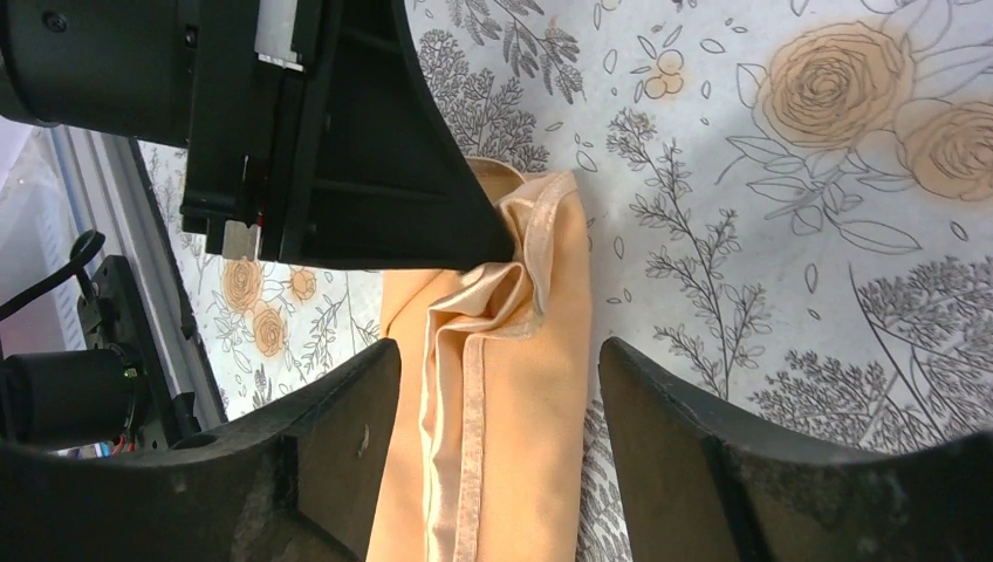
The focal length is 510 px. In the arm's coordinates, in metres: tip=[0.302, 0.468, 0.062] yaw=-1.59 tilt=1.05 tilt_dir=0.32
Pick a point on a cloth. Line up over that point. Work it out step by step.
Cloth: pixel (487, 327)
Spot straight below the gripper: (556, 345)
Error right in the picture ~ -0.017 m
Error up in the picture ~ 0.007 m
Picture right, in the arm's axes = (cos(yaw), sin(yaw)) = (cos(-1.59), sin(-1.59)) = (-0.019, -1.000)
Picture up, in the arm's axes = (-sin(yaw), cos(yaw)) = (1.000, -0.019)
Move = error right * picture right + error up * picture up = -0.017 * (-0.019, -1.000) + 0.007 * (1.000, -0.019) = (0.007, 0.017) m
Goal = tip + move = (0.302, 0.468) + (0.007, 0.017) = (0.309, 0.485) m
Length of the move = sqrt(0.007**2 + 0.017**2) = 0.018 m
Lined up before the move (within 0.02 m)? 0.018 < 0.02, so yes
